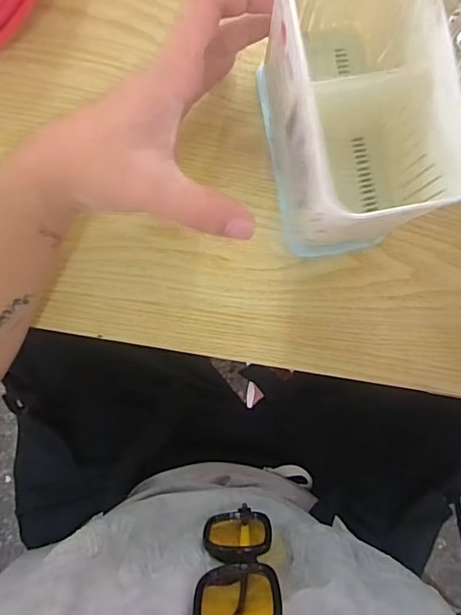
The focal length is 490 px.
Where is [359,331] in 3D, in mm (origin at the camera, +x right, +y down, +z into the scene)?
(95, 17, 361)

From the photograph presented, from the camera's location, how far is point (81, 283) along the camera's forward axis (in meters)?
0.355

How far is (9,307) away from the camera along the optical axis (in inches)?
12.02

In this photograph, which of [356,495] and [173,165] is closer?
[173,165]

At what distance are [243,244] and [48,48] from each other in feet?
0.659

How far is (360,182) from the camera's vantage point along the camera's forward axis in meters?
0.340

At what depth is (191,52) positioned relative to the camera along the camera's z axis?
0.258m

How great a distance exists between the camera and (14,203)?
269mm

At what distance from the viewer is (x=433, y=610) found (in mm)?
262

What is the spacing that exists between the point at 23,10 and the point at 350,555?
41.3 cm

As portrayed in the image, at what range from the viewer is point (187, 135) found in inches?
14.06

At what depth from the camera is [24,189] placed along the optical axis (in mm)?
269

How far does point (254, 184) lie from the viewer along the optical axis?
36.0cm

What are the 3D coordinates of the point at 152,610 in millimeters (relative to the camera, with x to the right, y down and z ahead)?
(-40, 153, 247)

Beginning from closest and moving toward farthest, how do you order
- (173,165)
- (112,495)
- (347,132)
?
1. (173,165)
2. (347,132)
3. (112,495)

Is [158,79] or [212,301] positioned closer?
[158,79]

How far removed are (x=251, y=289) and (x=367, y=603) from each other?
8.08 inches

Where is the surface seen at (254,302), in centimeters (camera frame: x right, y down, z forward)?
(1.8, -0.4, 35.7)

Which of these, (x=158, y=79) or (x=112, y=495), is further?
(x=112, y=495)

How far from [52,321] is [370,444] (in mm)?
394

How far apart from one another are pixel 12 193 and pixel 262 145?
0.588 ft

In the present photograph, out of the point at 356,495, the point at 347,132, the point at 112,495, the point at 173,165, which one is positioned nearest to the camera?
the point at 173,165

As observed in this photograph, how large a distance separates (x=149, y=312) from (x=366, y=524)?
0.370 m
